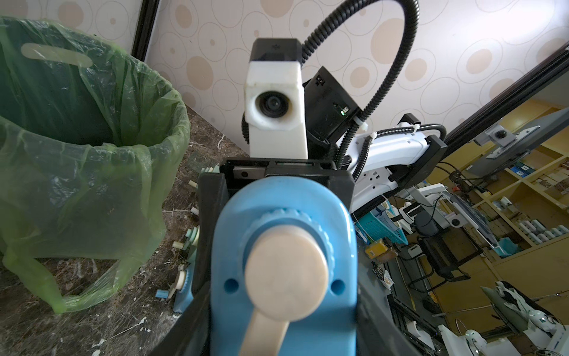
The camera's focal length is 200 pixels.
Q1. What's the camera's distance to the spot at (236, 57)? Give it in cm. Round it. Tell me briefly.
A1. 68 cm, roughly.

Q2. Camera distance of the spot at (385, 91)? Give it in cm. Round it. Tell me briefly.
A2. I'd estimate 17 cm.

Q3. Answer this for the image: the spot at (126, 74) closer to the camera than the cream crank at (287, 277)?
A3. No.

Q4. Compare the depth of the spot at (305, 332) and the spot at (158, 39). Which is farther? Tell me briefly.
A4. The spot at (158, 39) is the more distant one.

Q5. How far back from the lens is the spot at (166, 314)? Give it in cm. Round it. Tell me briefly.
A5. It's 33 cm away.

Q6. Find the real distance, not the image one, between the spot at (166, 314) and the cream crank at (287, 277). Give it in cm. Round it. Tell me briefly.
A6. It's about 38 cm.

